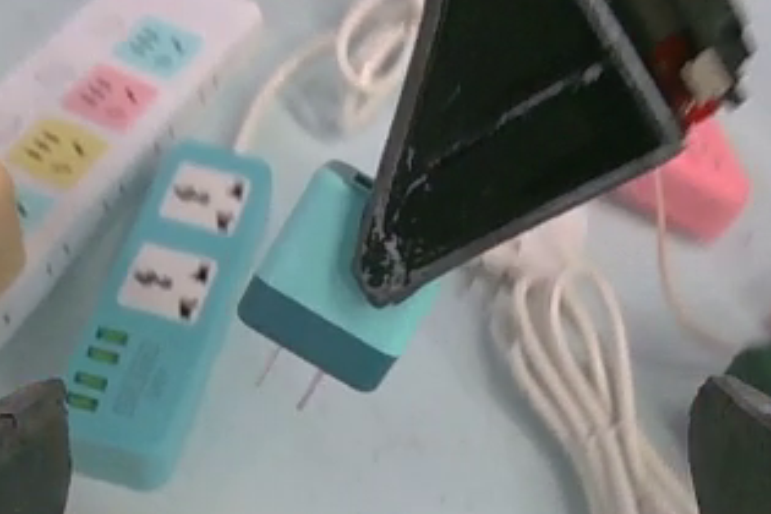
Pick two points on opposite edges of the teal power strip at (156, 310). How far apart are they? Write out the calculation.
Real size ≈ 5.3 cm
Edges: (103, 289), (223, 337)
Size in the image = sqrt((223 - 103)^2 + (337 - 289)^2) = 129 px
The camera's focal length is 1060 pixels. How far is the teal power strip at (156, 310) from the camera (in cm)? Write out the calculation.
Distance = focal length * real size / size in the image = 1060 * 5.3 / 129 = 43.6 cm
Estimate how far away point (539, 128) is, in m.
0.235
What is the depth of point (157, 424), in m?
0.395
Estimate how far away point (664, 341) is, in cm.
49.8
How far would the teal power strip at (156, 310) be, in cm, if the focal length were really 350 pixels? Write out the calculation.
Distance = focal length * real size / size in the image = 350 * 5.3 / 129 = 14.4 cm
